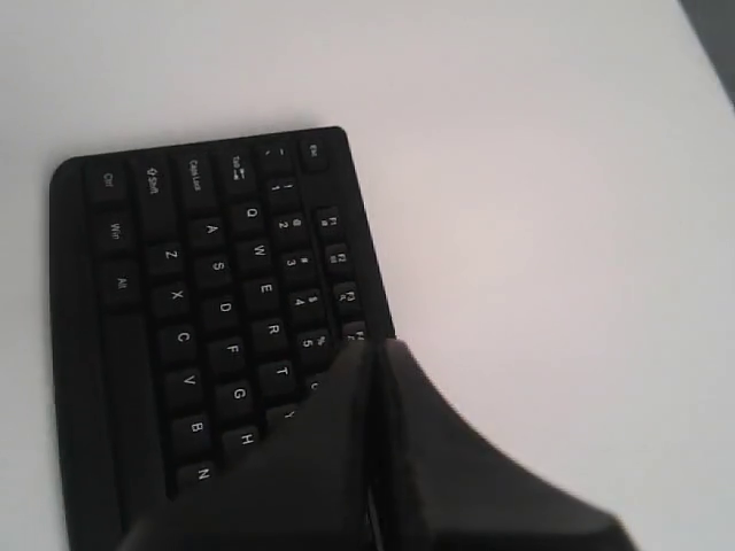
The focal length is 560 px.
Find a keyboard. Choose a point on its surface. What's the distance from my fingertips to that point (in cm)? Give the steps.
Where the fingertips would meet: at (374, 411), depth ≈ 12.0 cm
Keyboard: at (215, 274), depth ≈ 25.4 cm
Forward = object depth - fingertip depth = 25.4 - 12.0 = 13.4 cm
Right of the fingertips ≈ -6.9 cm
Down from the fingertips ≈ -2.4 cm
Total distance = sqrt(forward^2 + right^2 + down^2) = sqrt(13.4^2 + (-6.9)^2 + (-2.4)^2) = 15.3 cm
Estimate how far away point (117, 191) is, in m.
0.26
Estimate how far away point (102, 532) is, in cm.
22.0
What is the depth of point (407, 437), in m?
0.08
